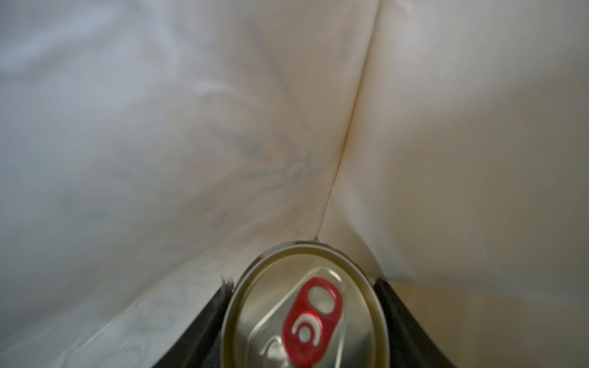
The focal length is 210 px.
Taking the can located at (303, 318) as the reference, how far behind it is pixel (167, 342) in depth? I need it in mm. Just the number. 31
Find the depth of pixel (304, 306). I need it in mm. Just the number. 83
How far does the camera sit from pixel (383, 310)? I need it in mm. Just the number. 85
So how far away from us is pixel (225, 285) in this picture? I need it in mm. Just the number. 93
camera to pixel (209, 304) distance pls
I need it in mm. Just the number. 82
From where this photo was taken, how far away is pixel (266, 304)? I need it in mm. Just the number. 83
